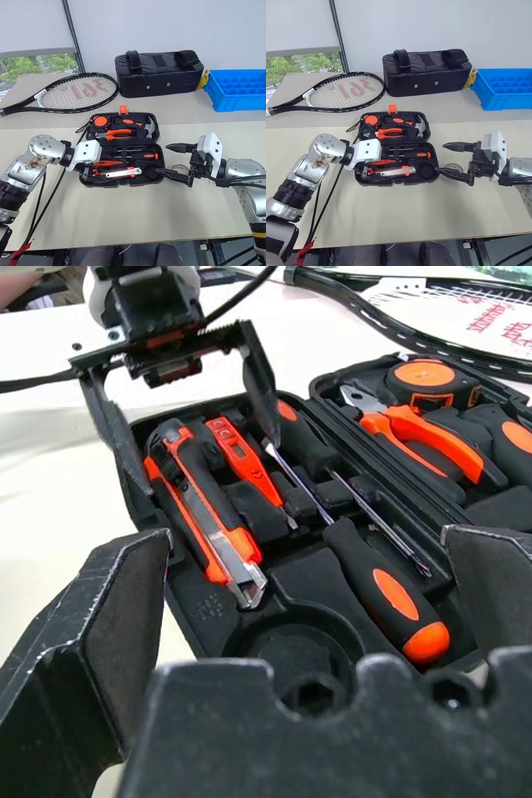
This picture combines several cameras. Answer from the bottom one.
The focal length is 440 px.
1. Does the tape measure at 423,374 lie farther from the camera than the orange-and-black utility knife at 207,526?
yes
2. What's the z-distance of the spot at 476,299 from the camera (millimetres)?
556
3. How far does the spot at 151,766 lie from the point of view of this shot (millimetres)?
40
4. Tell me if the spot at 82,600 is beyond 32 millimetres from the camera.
yes
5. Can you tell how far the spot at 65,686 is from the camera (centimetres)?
5.9
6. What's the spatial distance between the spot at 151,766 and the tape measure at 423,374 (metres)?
0.350
